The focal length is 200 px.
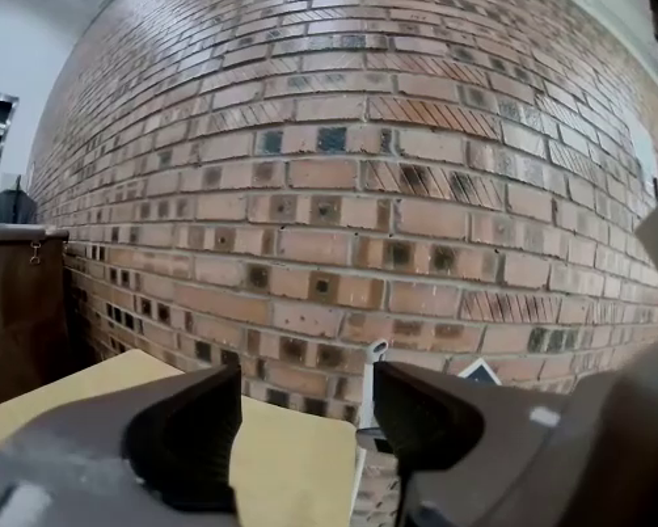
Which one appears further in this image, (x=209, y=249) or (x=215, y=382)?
(x=209, y=249)

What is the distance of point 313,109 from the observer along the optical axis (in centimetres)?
29.1

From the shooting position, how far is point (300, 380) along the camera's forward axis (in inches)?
12.89

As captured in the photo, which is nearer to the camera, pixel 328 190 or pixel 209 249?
pixel 328 190

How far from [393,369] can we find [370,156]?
30.1 cm

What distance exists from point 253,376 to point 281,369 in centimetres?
6.7

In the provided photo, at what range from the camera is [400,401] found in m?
0.067

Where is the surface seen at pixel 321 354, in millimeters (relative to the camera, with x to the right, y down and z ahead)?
(-10, 155, 320)

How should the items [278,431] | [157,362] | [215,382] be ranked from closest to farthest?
[215,382]
[278,431]
[157,362]

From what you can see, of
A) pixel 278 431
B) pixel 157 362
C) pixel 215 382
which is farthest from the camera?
pixel 157 362

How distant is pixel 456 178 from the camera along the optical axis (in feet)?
0.908

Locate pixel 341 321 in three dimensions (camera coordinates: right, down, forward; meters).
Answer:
(0.021, 0.094, 0.312)

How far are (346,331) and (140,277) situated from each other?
495mm

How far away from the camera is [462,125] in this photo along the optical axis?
10.50 inches

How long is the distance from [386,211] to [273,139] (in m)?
0.228

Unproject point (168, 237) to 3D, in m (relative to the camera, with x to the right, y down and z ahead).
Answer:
(-0.341, -0.056, 0.342)

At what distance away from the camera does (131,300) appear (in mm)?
371

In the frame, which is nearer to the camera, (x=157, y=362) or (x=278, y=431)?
(x=278, y=431)

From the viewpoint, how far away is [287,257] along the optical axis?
315 millimetres

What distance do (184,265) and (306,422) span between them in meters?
0.393

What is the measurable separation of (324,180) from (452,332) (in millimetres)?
321

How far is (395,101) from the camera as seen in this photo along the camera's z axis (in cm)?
27.6

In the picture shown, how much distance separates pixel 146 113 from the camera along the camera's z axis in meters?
0.330
